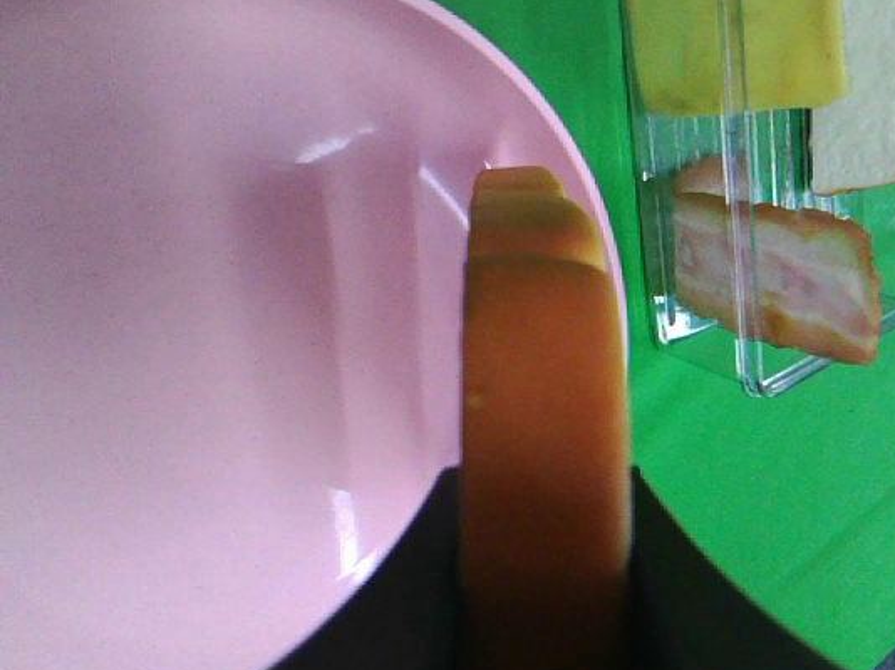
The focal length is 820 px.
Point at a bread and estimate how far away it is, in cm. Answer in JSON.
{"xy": [813, 277], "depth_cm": 23.6}
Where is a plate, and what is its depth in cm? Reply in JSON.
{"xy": [252, 131], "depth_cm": 19.1}
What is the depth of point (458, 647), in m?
0.08
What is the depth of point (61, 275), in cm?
17.2
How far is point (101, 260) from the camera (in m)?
0.18
